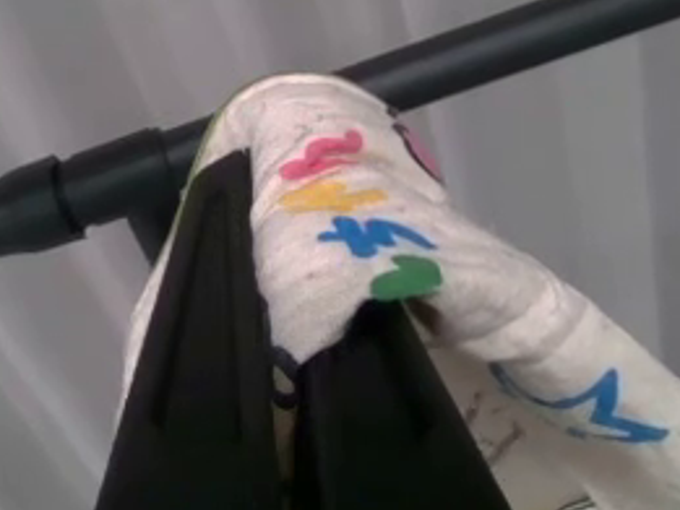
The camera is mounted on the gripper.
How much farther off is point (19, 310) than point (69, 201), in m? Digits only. 0.798
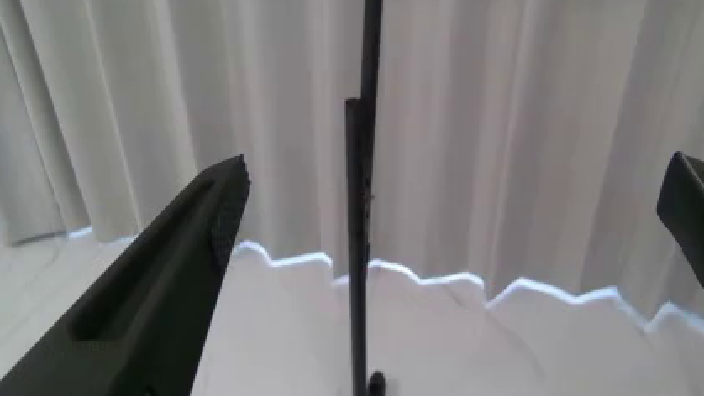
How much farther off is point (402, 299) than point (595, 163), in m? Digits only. 0.239
